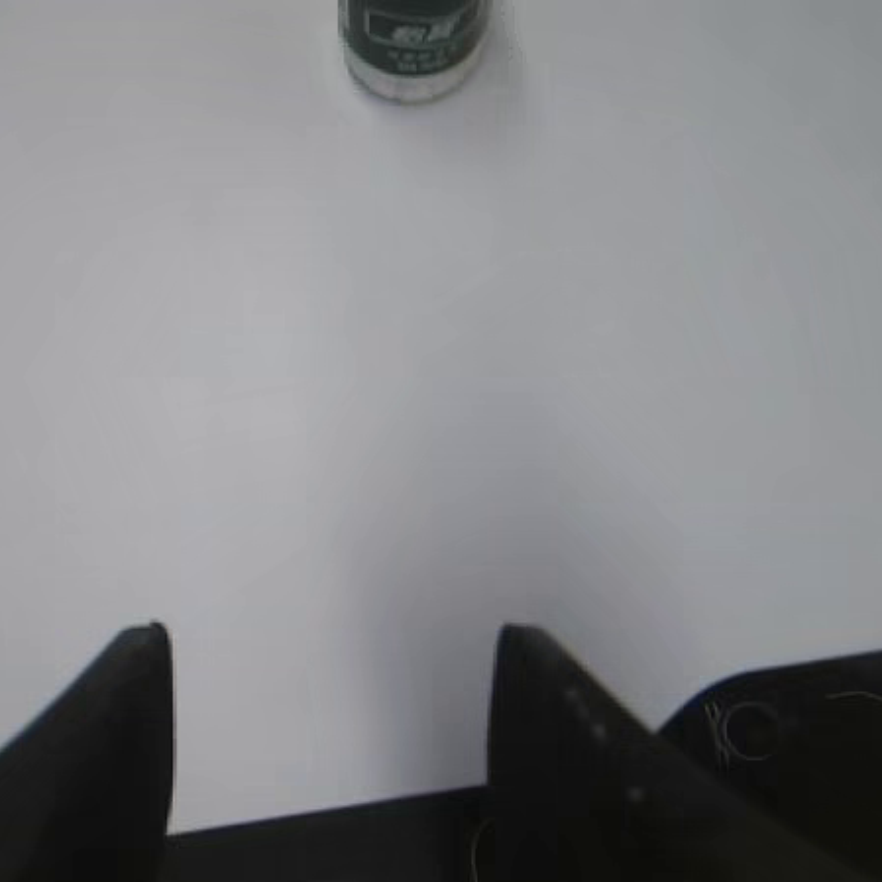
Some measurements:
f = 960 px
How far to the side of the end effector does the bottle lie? 33 mm to the right.
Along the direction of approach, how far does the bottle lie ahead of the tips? Roughly 283 mm.
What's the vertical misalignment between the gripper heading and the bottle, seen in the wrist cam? 80 mm up.
